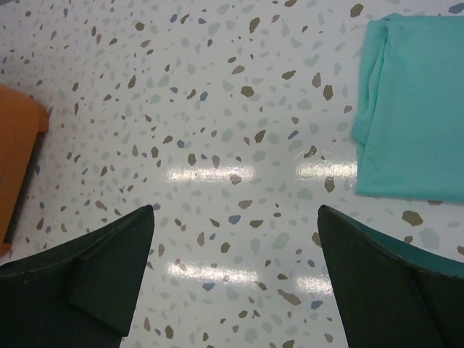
**How far is the cloth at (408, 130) laterally from where the fingertips are? Reply in plain English.**
The left/right gap between the gripper fingers and the cloth measures 7.5 in right.

**How much approach distance remains between the fingertips and the cloth? Reply in plain English.**
The forward distance from the fingertips along the gripper's pointing direction to the cloth is 6.3 in.

